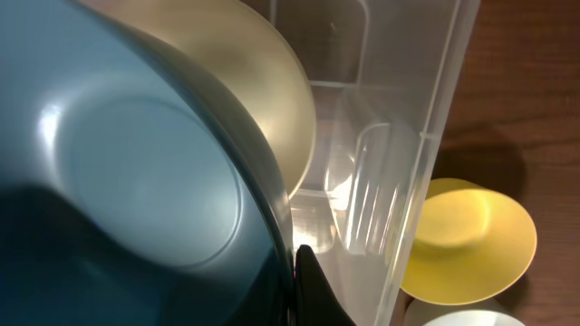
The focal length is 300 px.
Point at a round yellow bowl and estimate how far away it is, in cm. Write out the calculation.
Position in the image: (476, 238)
Edge pixels: (458, 305), (489, 190)
Size in pixels = sqrt((489 - 458)**2 + (305 - 190)**2) = 119 px
Real size ~ 11.0 cm
Depth = focal length * real size / size in pixels = 300 * 11.0 / 119 = 27.7 cm
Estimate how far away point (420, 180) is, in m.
0.275
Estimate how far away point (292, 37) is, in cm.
23.8
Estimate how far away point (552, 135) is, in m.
0.251
